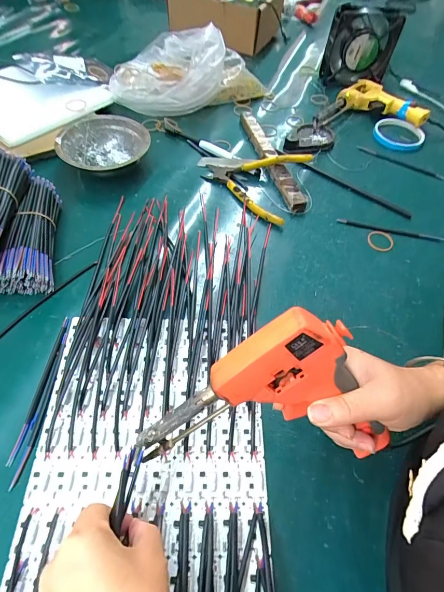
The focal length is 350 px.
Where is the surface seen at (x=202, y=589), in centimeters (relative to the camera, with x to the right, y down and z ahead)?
(-1.5, 21.8, 25.7)

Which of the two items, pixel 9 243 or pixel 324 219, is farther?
pixel 324 219

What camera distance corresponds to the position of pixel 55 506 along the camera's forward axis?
0.913ft

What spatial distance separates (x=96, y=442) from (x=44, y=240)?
0.232 meters

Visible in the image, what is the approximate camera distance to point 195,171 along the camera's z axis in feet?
1.683

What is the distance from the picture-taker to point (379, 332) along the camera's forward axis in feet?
1.268

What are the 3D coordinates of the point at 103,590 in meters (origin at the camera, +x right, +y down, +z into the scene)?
(-0.062, 0.155, 0.182)

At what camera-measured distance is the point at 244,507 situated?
287 mm

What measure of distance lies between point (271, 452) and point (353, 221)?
330mm

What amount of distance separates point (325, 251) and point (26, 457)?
395 millimetres

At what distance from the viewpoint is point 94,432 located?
0.311 meters

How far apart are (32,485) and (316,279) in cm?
35.5

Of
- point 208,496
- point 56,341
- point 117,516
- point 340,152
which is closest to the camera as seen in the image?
point 117,516

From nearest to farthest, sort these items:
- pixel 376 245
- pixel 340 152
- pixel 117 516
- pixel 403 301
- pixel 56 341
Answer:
pixel 117 516, pixel 56 341, pixel 403 301, pixel 376 245, pixel 340 152

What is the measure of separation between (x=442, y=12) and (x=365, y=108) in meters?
1.680

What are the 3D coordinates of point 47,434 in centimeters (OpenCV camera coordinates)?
(-15.5, 12.3, 30.7)

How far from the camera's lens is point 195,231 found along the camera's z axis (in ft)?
1.490

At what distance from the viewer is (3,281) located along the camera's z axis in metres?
0.372

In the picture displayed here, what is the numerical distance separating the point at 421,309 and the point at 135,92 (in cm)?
50.9

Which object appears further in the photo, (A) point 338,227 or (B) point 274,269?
(A) point 338,227

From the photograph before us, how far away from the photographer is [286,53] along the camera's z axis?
82.2 centimetres

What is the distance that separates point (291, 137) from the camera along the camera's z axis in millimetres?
544
